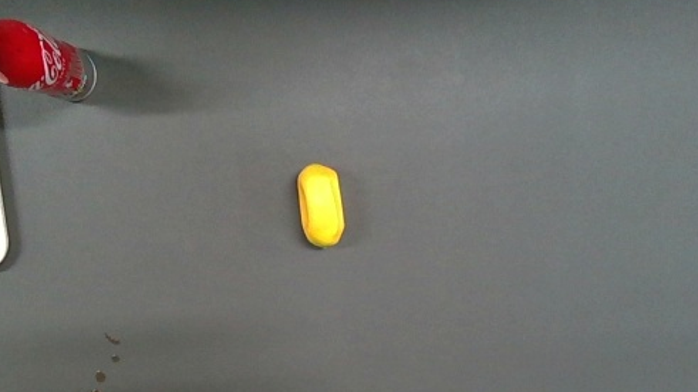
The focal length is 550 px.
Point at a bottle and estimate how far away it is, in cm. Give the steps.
Position in the image: (16, 53)
Opposite edges: (5, 84), (26, 23)
Size in pixels = √((26 − 5)² + (84 − 23)²) = 65 px
Actual size ≈ 5.0 cm
Distance = focal length × actual size / size in pixels = 550 × 5.0 / 65 = 42.3 cm
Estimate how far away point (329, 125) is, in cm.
56.1
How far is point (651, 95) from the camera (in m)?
0.566
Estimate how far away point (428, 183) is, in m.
0.576
